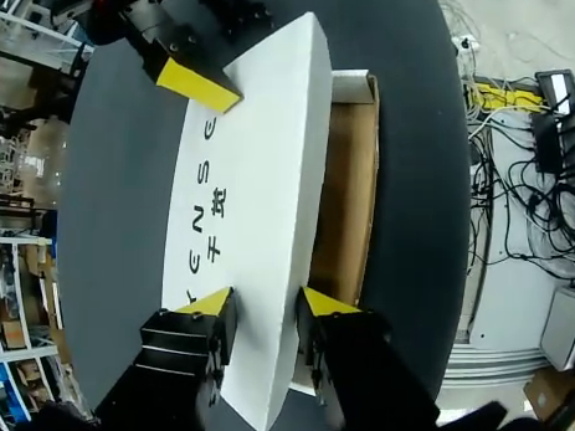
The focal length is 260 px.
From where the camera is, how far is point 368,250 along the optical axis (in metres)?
0.173

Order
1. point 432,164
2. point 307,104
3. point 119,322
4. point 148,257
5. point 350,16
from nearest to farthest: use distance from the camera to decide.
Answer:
point 307,104 < point 432,164 < point 350,16 < point 148,257 < point 119,322

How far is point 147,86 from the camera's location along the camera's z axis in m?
0.296

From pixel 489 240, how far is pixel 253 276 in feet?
2.848

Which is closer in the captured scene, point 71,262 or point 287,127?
point 287,127

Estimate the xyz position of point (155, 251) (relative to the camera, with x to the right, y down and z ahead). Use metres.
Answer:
(-0.147, 0.043, 0.267)

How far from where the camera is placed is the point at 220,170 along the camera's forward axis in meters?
0.135

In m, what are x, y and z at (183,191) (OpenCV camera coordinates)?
(-0.068, -0.015, 0.160)

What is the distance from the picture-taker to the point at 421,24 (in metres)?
0.153

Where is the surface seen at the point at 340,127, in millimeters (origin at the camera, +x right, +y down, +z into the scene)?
(37, -60, 170)

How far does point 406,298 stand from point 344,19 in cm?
23.3

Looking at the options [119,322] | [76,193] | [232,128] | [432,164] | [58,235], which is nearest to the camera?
[232,128]

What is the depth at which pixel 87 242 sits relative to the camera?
1.161ft

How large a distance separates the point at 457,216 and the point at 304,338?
0.416ft

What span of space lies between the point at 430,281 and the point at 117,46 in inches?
24.61

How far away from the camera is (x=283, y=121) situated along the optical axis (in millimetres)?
108

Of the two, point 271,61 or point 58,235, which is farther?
point 58,235

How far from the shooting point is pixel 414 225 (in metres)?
0.161

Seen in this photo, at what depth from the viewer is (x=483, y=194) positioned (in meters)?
0.690

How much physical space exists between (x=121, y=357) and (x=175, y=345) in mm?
374

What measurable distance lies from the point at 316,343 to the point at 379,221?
0.108m

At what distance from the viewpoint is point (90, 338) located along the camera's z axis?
36.4 centimetres

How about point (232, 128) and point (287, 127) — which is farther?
point (232, 128)
